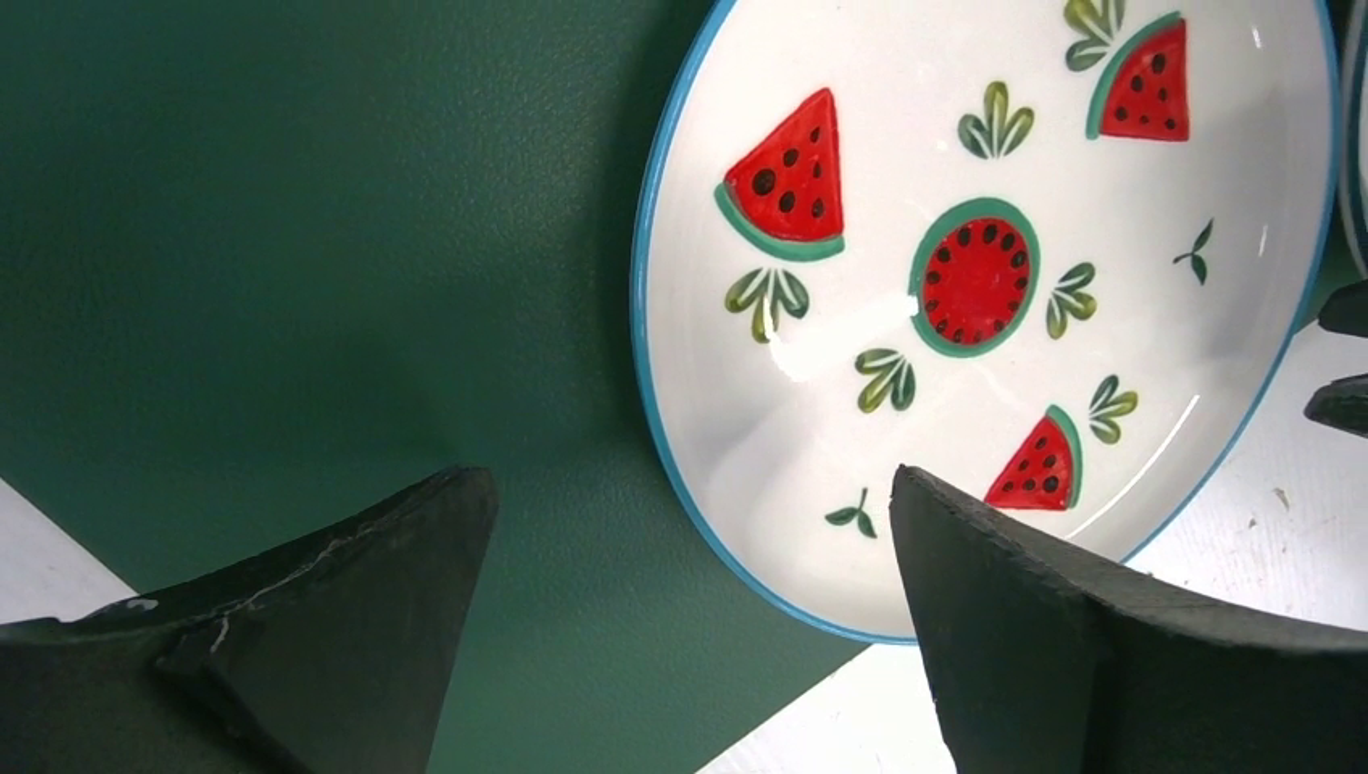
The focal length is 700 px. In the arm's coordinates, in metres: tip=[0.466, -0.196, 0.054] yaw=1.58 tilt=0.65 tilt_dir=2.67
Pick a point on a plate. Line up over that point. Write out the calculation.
Plate: pixel (760, 436)
Spot straight below the gripper: (671, 459)
Gap right in the picture ≈ 0.026 m
Gap up in the picture ≈ 0.000 m
Picture right, in the arm's axes = (cos(yaw), sin(yaw)) = (cos(1.58), sin(1.58)) = (-0.009, 1.000)
Picture up, in the arm's axes = (-sin(yaw), cos(yaw)) = (-1.000, -0.009)
Move = gap right × picture right + gap up × picture up = 0.026 × (-0.009, 1.000) + 0.000 × (-1.000, -0.009) = (0.000, 0.026) m
Target = tip + move = (0.466, -0.196) + (0.000, 0.026) = (0.466, -0.170) m
Distance to move = √(0.000² + 0.026²) = 0.026 m
Already lined up (within 0.02 m)? 0.026 ≥ 0.02, so no
